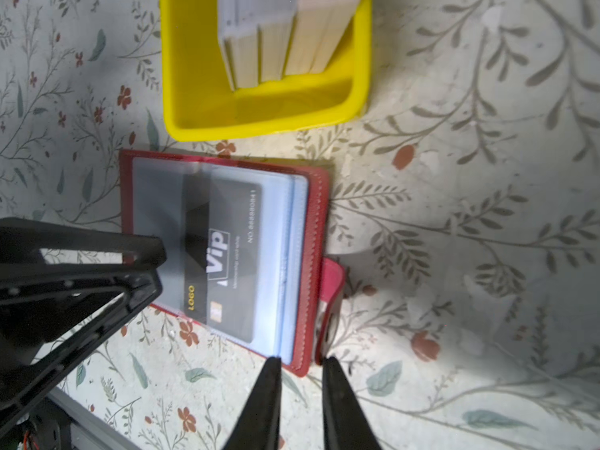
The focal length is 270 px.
| point-to-point distance the point at (4, 419)–the point at (579, 373) (cm) | 21.8 |
| the point at (513, 259) to the point at (204, 288) dist (cm) | 15.6 |
| nearer item, the point at (513, 259) vs the point at (84, 73) | point at (513, 259) |
